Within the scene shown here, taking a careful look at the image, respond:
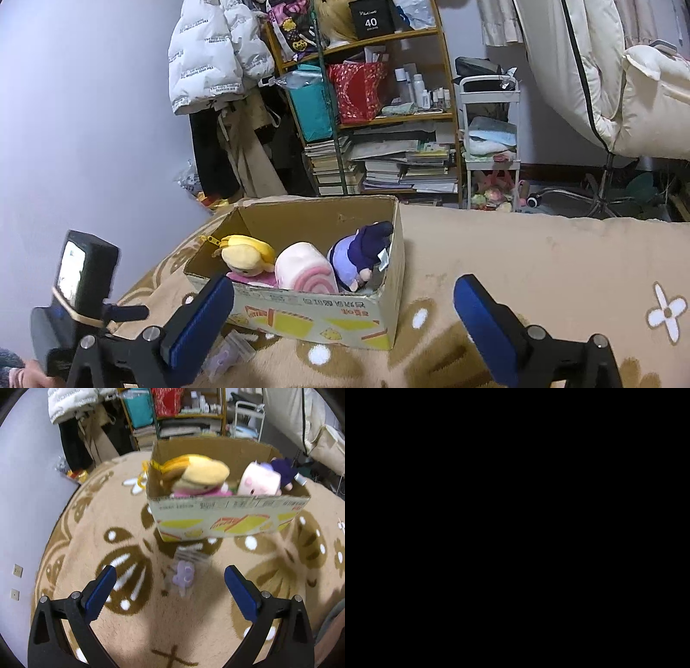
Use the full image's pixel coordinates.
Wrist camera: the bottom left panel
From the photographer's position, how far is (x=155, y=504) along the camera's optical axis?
5.24 inches

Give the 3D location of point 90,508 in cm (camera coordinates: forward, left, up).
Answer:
(29.2, 20.6, 5.2)

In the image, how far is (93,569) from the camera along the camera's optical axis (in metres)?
0.21

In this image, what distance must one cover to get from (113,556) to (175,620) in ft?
0.50

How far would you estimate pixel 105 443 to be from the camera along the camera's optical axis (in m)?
0.77

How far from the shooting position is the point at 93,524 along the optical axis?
0.860ft

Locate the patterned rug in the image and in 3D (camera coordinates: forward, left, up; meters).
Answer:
(151,625), at (0.165, 0.030, -0.149)

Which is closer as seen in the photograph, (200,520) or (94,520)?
(200,520)

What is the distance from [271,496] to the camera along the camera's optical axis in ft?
0.39

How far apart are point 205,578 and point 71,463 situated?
3.612 ft

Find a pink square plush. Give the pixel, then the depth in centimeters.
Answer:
(260, 481), 13.4 centimeters

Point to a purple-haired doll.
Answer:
(284, 471)

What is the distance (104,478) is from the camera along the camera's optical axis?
37.1cm

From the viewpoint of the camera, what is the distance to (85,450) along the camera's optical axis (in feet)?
2.31

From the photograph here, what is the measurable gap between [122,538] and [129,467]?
246 mm

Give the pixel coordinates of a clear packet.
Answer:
(184, 574)

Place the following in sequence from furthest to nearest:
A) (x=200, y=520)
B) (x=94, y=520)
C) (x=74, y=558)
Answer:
(x=94, y=520) → (x=74, y=558) → (x=200, y=520)

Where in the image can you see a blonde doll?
[198, 476]

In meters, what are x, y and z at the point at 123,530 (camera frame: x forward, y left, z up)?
(0.244, 0.091, -0.003)

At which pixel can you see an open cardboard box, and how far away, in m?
[226,515], 0.153 m

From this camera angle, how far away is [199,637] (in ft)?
0.48

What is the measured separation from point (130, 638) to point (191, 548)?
18.7cm

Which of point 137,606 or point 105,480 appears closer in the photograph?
point 137,606
